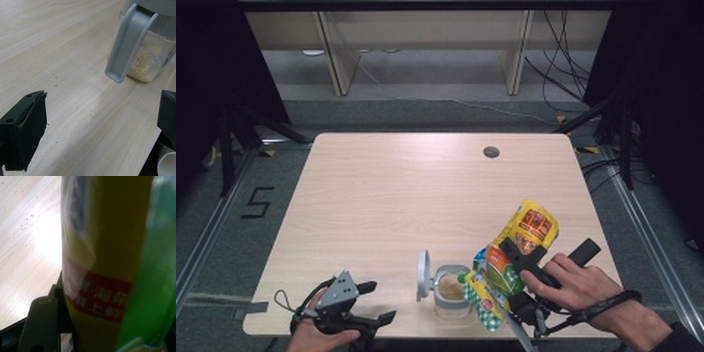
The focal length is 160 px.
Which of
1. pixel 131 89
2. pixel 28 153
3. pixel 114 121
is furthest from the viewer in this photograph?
pixel 131 89

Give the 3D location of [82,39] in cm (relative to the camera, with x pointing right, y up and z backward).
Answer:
(-0.8, 7.4, -24.2)

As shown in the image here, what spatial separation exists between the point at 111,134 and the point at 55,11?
0.761 ft

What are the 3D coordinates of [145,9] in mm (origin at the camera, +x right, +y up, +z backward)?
(47, 64, -130)

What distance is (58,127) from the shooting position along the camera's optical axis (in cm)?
15.4

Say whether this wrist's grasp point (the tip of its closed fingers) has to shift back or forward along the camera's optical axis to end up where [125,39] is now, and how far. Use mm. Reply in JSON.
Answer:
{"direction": "forward", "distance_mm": 27}

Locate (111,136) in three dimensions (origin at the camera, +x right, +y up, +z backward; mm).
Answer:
(23, -47, -155)

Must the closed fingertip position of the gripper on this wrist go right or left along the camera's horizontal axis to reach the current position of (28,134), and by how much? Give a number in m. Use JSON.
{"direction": "left", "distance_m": 0.038}

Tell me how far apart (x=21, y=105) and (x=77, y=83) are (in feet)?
0.375

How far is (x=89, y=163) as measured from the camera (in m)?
0.138

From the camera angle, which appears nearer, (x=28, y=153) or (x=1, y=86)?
(x=28, y=153)

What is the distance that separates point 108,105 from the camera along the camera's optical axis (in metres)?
0.177

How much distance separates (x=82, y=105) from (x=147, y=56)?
88mm

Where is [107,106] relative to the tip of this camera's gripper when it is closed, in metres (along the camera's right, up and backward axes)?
(0.010, -0.013, -0.062)

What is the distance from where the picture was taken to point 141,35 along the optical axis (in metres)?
0.130

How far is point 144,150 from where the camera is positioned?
0.151 m

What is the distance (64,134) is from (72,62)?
0.318 feet

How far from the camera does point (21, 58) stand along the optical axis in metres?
0.201

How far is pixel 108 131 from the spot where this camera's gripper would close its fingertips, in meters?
0.058

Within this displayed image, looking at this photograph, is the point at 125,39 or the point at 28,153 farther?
the point at 125,39

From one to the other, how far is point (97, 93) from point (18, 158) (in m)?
0.126

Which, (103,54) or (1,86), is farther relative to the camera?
(103,54)

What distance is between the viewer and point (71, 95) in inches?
6.99

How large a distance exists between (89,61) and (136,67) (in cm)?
6.4

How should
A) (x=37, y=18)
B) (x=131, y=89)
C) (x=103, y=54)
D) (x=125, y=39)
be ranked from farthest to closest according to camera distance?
(x=37, y=18), (x=103, y=54), (x=131, y=89), (x=125, y=39)

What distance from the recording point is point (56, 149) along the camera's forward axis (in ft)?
0.463

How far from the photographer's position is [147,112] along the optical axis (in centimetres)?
17.8
